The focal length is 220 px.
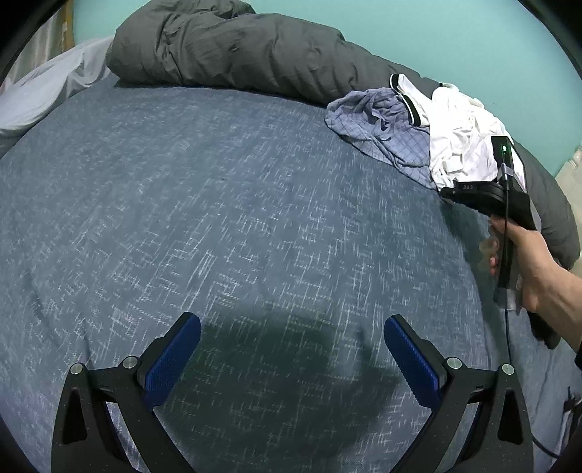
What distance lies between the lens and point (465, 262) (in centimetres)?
23.7

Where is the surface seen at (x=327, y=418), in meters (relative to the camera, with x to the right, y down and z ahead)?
(0.024, 0.113, 0.115)

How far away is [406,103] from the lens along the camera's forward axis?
303 millimetres

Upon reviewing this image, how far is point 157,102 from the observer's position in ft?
0.94

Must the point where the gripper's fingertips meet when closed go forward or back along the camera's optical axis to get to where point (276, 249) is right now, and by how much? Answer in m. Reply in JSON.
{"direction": "forward", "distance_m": 0.049}

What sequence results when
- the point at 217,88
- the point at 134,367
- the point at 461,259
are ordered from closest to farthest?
the point at 134,367, the point at 461,259, the point at 217,88

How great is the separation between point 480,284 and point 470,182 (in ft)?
0.45

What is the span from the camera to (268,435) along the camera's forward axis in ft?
0.34

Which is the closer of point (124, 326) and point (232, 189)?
point (124, 326)

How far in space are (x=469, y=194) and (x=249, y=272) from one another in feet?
0.92

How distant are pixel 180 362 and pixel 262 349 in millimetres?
64

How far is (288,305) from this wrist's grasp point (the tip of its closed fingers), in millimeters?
27

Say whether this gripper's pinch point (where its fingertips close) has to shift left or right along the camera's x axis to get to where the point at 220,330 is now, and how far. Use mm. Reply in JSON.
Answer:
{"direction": "left", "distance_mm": 46}

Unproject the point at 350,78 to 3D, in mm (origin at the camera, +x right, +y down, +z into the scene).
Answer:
(104, -293, 301)

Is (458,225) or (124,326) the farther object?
(458,225)

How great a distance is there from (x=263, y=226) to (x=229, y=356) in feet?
0.35

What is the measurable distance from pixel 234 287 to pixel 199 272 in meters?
0.03

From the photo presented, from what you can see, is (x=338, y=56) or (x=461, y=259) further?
(x=338, y=56)

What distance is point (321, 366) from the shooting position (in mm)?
136

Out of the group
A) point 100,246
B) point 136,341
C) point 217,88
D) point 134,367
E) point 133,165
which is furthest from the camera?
point 217,88

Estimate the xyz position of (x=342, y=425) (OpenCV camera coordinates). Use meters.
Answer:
(0.034, 0.120, 0.113)

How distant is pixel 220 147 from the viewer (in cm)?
23.9

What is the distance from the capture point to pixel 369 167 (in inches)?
11.24

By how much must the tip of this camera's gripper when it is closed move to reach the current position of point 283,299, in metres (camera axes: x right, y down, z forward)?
(-0.005, 0.003, 0.027)

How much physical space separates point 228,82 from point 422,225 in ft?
1.34

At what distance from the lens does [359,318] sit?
0.530ft

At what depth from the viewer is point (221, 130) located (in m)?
0.26
